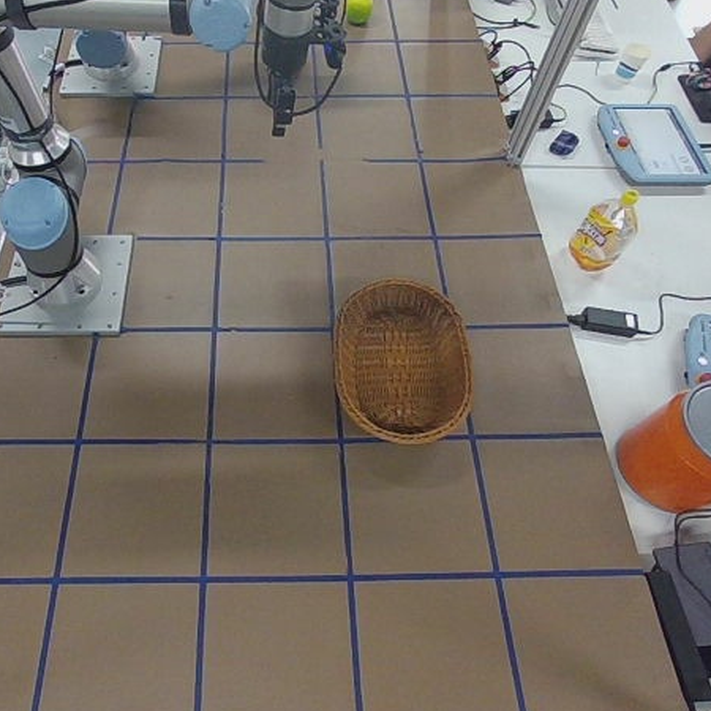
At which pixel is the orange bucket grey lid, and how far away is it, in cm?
(707, 444), 91.7 cm
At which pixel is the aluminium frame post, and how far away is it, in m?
(575, 24), 1.106 m
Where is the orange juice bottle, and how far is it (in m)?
(607, 231), 1.260 m
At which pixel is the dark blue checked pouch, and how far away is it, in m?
(566, 141), 1.522 m
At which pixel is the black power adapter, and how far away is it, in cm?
(609, 321), 125.3 cm
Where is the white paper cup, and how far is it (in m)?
(637, 56), 1.641 m
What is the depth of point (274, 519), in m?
0.996
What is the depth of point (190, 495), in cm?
101.4
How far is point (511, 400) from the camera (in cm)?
109.6
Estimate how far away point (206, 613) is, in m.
0.923
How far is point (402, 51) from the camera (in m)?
1.629
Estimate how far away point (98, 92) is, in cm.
153.8
